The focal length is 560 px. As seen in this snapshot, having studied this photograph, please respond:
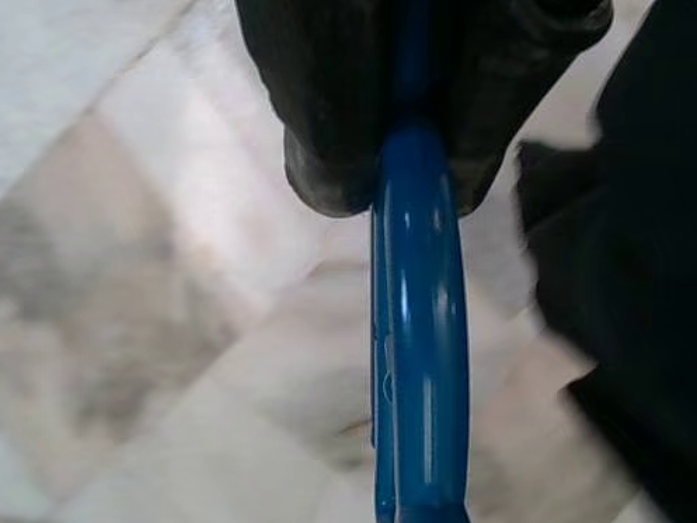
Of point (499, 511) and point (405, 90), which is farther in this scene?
point (499, 511)

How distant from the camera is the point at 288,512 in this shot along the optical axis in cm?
76.7

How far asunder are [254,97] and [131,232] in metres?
0.204

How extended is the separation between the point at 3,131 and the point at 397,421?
67.3 cm

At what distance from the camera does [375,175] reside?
0.076 metres

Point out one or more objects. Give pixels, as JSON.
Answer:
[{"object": "blue hanger", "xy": [415, 362]}]

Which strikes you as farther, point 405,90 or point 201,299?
point 201,299

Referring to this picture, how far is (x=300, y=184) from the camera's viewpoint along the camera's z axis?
9.1 centimetres

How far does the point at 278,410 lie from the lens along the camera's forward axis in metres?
0.709

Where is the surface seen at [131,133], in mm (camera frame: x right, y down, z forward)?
(-233, -138, 614)

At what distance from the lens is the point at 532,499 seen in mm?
809

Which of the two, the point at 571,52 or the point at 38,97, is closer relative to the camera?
the point at 571,52

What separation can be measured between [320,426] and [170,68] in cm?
45.7

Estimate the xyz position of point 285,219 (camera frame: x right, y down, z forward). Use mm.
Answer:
(-71, -49, 644)

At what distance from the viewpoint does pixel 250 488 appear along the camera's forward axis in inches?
29.57

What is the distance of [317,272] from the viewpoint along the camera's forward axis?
2.166ft

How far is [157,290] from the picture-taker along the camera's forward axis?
0.659 meters

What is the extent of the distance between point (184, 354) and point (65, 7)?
39.2 centimetres
